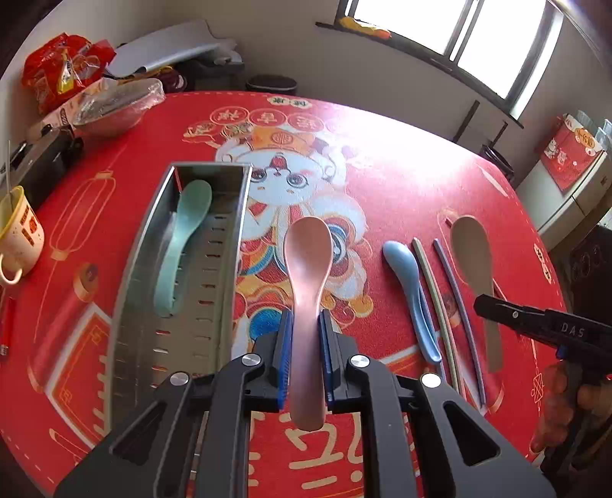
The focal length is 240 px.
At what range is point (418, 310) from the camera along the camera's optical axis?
218mm

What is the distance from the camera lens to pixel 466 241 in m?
0.17

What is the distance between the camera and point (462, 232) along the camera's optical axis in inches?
6.66

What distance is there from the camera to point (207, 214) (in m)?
0.24

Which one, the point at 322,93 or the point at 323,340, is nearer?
the point at 323,340

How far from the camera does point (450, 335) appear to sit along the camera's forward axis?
21.0 centimetres

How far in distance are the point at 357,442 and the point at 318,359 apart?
121 mm

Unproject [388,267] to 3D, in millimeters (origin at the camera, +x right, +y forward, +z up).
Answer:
(93, 248, -14)

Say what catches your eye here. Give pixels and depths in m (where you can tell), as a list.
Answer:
- green spoon (184, 238): 0.202 m
- steel utensil tray (230, 230)
- black box (46, 161)
- plastic-covered bowl (115, 107)
- red snack bag (61, 73)
- yellow mug (19, 234)

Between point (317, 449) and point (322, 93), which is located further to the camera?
point (322, 93)

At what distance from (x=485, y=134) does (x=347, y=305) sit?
1731 millimetres

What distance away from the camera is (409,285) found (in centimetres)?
22.6

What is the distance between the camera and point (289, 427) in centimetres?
14.9

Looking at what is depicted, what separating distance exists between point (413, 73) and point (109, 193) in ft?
4.50

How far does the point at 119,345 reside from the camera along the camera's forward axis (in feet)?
0.41

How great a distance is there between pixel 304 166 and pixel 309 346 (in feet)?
0.86

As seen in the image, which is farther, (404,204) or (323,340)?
(404,204)

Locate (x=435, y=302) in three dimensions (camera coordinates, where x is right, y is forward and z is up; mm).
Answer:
(147, 231, -52)
